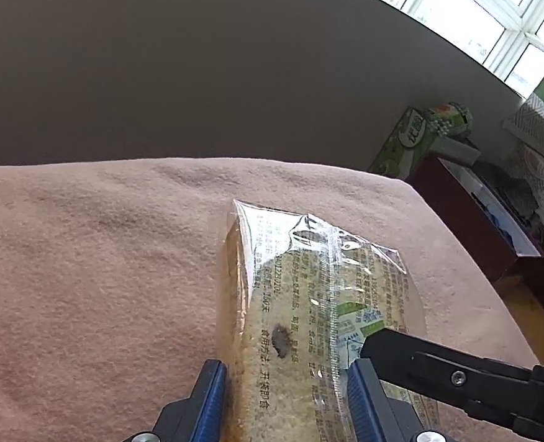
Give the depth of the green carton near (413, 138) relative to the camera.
32.5 in
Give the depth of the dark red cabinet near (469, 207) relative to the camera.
27.5 in
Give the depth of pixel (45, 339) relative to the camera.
5.8 in
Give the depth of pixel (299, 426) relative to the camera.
4.0 in
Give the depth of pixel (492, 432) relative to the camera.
7.8 in
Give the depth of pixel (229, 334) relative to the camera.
5.1 in
